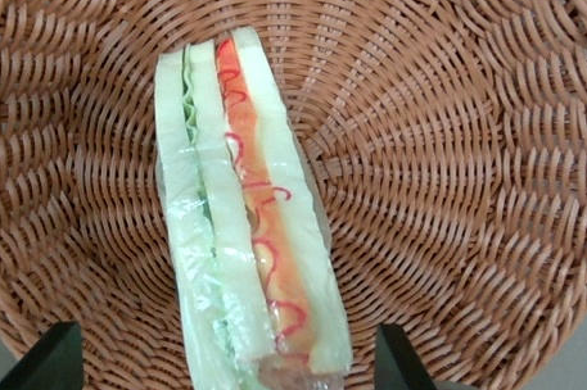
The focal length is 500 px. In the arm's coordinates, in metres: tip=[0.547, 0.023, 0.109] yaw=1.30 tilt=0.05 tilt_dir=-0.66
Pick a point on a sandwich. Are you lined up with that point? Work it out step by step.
Sandwich: pixel (247, 243)
Going straight down, the gripper lands at: (232, 331)
Error right in the picture ≈ 0.006 m
Error up in the picture ≈ 0.032 m
Picture right, in the arm's axes = (cos(yaw), sin(yaw)) = (cos(1.30), sin(1.30)) = (0.267, 0.964)
Picture up, in the arm's axes = (-sin(yaw), cos(yaw)) = (-0.964, 0.267)
Move = error right × picture right + error up × picture up = 0.006 × (0.267, 0.964) + 0.032 × (-0.964, 0.267) = (-0.029, 0.014) m
Goal = tip + move = (0.547, 0.023) + (-0.029, 0.014) = (0.518, 0.037) m
Length of the move = √((-0.029)² + 0.014²) = 0.032 m
Lined up (within 0.02 m)? 0.032 ≥ 0.02, so no
